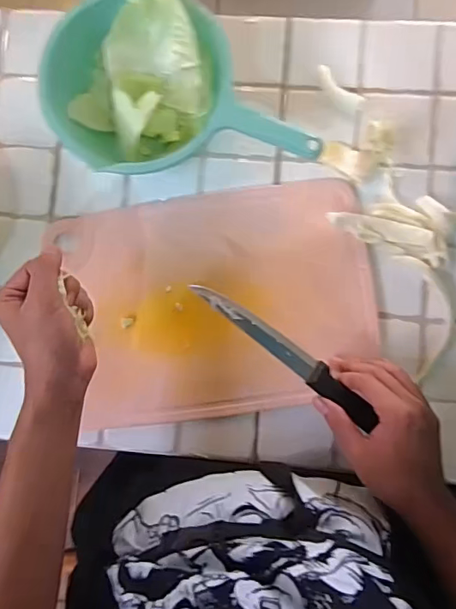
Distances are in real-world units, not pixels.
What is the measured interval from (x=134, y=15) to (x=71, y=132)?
0.13m

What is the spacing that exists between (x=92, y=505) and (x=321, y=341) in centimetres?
30.0

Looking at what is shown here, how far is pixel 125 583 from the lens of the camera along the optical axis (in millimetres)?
336

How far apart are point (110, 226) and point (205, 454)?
0.27m

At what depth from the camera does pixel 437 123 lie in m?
0.53

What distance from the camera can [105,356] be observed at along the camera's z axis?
52.3cm

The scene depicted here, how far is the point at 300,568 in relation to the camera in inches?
12.59

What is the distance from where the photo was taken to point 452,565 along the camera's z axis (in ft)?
1.26

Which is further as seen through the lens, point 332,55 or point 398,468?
point 332,55

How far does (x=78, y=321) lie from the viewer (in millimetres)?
421

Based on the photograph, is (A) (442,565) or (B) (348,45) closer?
(A) (442,565)

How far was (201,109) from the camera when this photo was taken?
516 mm

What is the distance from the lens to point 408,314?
51.8 cm

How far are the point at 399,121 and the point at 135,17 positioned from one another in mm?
295

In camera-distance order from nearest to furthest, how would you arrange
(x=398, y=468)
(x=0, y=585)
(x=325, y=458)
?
(x=0, y=585), (x=398, y=468), (x=325, y=458)

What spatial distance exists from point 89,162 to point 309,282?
272mm

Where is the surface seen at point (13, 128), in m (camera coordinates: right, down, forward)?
(-0.259, -0.213, 0.587)

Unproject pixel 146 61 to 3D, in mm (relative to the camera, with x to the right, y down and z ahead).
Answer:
(-88, -260, 521)

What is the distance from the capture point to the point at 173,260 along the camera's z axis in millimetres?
534

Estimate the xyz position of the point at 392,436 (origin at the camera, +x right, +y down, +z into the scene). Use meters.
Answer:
(0.142, 0.114, 0.421)

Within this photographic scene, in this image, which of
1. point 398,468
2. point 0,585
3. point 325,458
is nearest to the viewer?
point 0,585

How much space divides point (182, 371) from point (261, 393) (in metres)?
0.09

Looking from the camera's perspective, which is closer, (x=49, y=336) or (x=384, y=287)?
(x=49, y=336)
